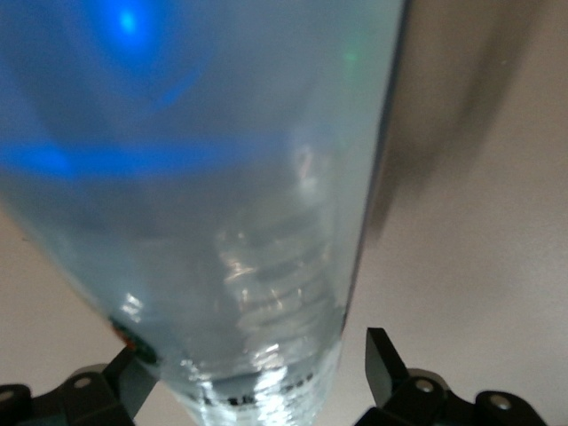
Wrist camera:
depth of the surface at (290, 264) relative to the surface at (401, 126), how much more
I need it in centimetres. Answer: About 4.4 centimeters.
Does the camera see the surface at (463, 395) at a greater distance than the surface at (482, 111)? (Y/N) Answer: Y
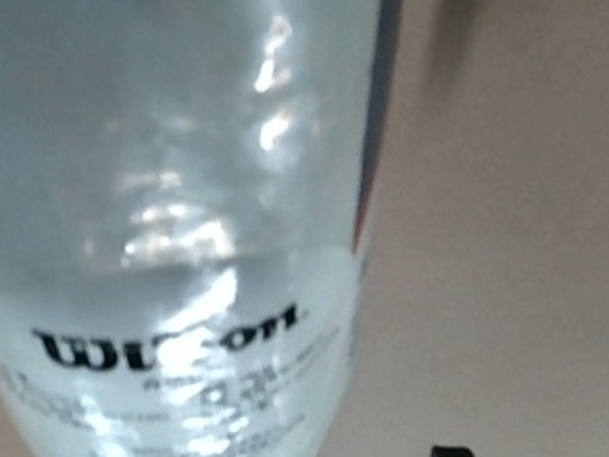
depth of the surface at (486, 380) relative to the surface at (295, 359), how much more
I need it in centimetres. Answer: About 17.0 centimeters.
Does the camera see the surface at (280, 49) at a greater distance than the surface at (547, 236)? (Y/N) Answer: N
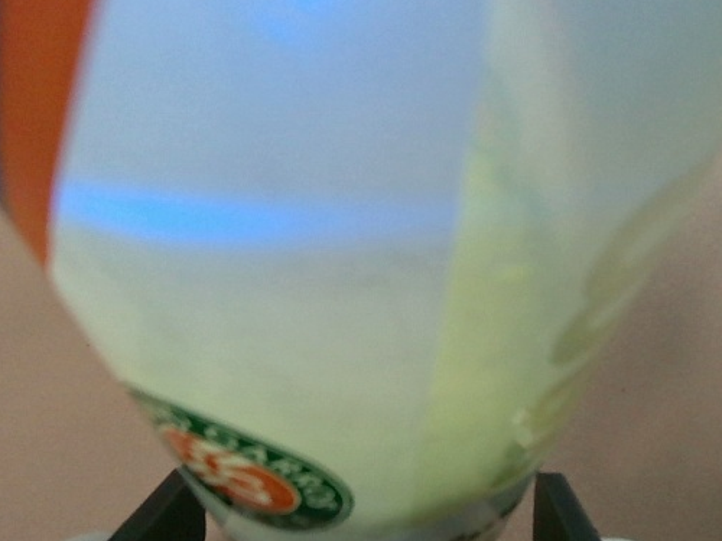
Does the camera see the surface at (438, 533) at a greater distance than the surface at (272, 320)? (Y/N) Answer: Y
